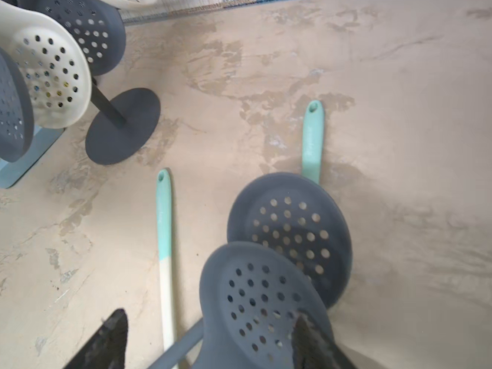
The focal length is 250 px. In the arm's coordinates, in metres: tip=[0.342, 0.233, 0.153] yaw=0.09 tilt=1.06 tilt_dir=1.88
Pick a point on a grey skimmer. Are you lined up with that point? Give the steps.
Grey skimmer: at (255, 312)
Where the gripper would land if it went straight down: (265, 340)
Error right in the picture ≈ -0.005 m
Error up in the picture ≈ 0.016 m
Picture right, in the arm's axes = (cos(yaw), sin(yaw)) = (cos(0.09), sin(0.09)) = (0.996, 0.090)
Picture up, in the arm's axes = (-sin(yaw), cos(yaw)) = (-0.090, 0.996)
Move = error right × picture right + error up × picture up = -0.005 × (0.996, 0.090) + 0.016 × (-0.090, 0.996) = (-0.006, 0.015) m
Target = tip + move = (0.342, 0.233) + (-0.006, 0.015) = (0.336, 0.248) m
Distance to move = √((-0.006)² + 0.015²) = 0.016 m
Lined up (within 0.02 m)? 0.016 < 0.02, so yes
